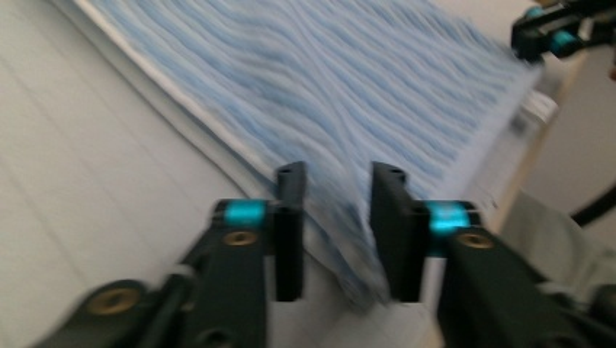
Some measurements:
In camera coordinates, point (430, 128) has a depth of 19 cm.
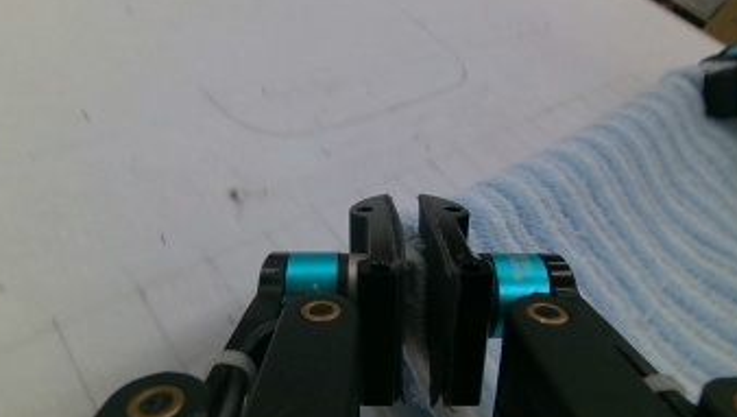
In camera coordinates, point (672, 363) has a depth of 16 cm.
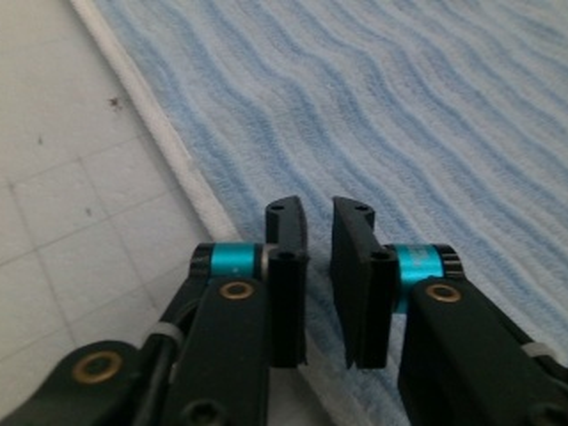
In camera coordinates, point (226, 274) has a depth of 8 cm.
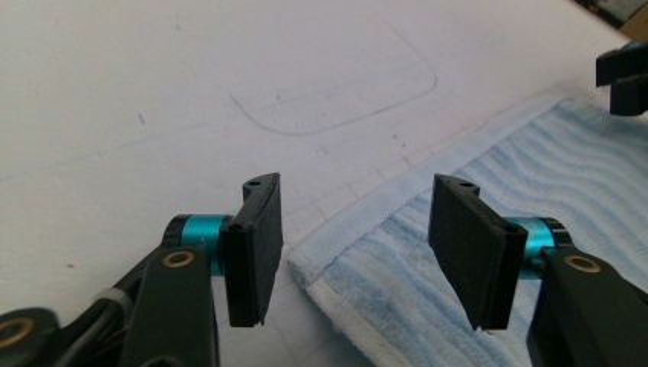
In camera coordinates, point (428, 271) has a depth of 13 cm.
